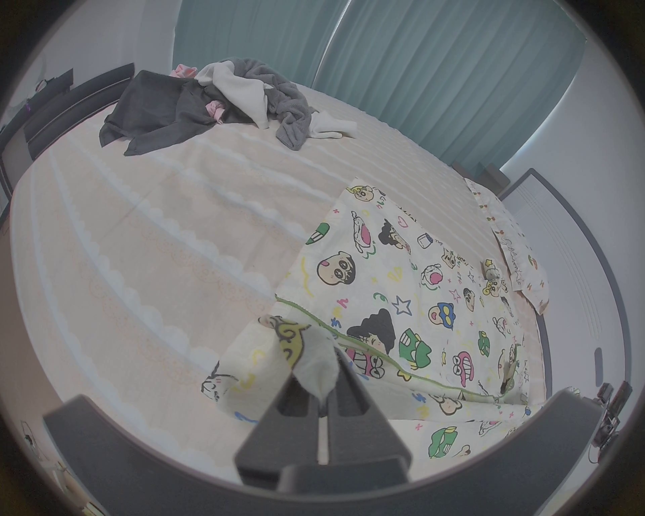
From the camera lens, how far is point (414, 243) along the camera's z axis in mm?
253

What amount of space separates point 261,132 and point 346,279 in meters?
0.345

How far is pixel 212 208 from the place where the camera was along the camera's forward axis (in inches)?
6.82

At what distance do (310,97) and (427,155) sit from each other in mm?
684

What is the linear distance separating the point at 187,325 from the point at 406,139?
115.2 centimetres

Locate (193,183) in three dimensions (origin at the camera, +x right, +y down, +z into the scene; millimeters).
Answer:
(-164, -96, 182)

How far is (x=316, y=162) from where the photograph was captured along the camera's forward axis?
295mm

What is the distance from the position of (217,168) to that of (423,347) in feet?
1.163

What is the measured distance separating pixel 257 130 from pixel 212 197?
22.9cm

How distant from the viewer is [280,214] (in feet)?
0.664

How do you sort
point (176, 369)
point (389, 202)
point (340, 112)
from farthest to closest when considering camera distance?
point (340, 112)
point (389, 202)
point (176, 369)

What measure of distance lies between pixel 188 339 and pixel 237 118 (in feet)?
1.410

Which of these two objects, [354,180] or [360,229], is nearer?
[360,229]

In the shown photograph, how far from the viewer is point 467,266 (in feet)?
0.962

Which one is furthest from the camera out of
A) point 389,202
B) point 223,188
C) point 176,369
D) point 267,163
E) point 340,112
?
point 340,112

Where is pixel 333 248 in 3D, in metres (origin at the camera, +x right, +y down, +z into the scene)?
(0.014, -0.011, 0.195)

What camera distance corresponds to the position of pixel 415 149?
0.729 m

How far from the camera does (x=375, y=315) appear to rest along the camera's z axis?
0.168 meters

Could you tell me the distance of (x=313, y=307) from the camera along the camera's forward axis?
0.492ft

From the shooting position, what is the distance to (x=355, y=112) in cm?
74.1

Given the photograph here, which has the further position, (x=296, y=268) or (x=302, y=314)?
(x=296, y=268)

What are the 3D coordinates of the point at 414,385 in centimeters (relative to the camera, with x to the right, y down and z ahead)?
(9.4, 13.0, 13.9)

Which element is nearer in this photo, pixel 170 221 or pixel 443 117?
pixel 170 221
